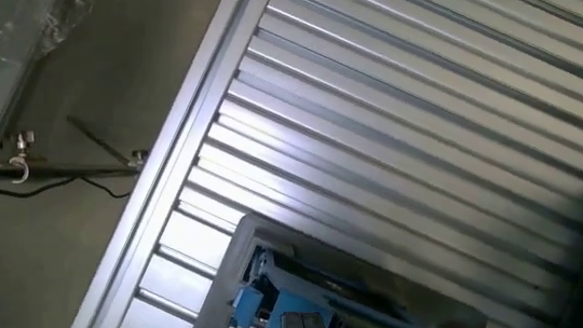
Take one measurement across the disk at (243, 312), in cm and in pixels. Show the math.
True span: about 1.8 cm
Edges: (237, 327), (253, 288)
Span in pixels = sqrt((253 - 237)^2 + (327 - 288)^2) = 42 px
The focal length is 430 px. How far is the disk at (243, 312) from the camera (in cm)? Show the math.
Depth = focal length * true span / span in pixels = 430 * 1.8 / 42 = 18.4 cm
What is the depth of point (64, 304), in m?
1.190
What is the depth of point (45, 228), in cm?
120.6
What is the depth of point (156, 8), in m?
1.224
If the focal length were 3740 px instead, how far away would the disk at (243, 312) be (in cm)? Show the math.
Depth = focal length * true span / span in pixels = 3740 * 1.8 / 42 = 160.3 cm
